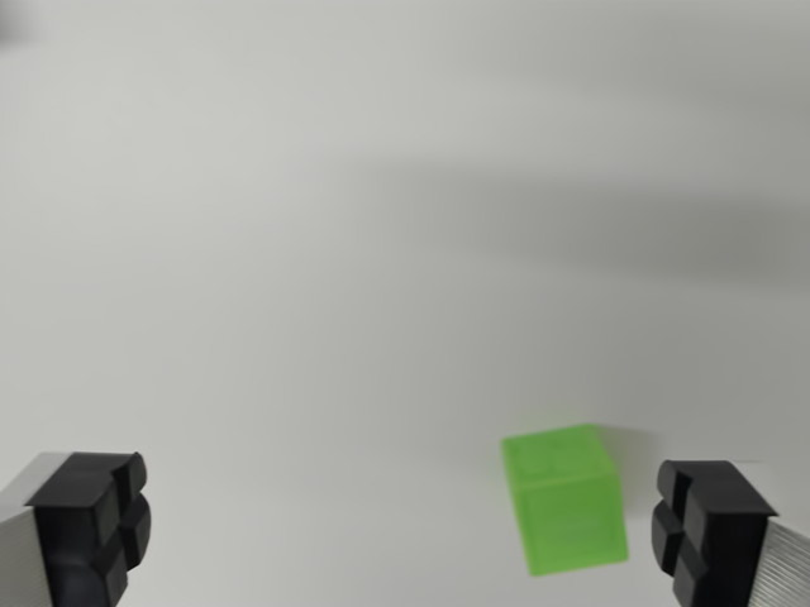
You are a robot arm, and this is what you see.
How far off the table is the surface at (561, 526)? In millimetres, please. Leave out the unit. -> 55
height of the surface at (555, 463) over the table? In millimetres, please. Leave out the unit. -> 35
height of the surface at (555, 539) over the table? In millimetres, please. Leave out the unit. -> 55
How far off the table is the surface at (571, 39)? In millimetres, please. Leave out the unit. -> 0
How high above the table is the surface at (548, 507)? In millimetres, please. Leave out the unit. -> 54
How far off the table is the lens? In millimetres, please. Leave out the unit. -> 338
